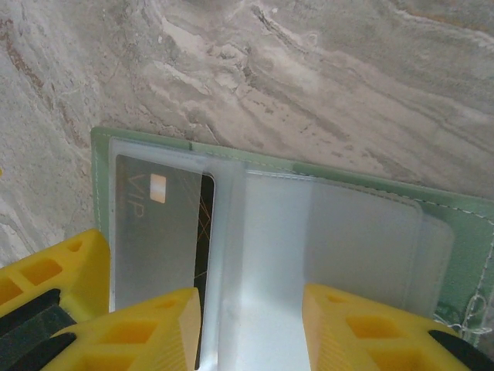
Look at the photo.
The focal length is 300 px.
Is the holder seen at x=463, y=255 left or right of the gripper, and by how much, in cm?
Right by 5.7 cm.
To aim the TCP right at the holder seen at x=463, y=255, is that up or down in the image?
Up.
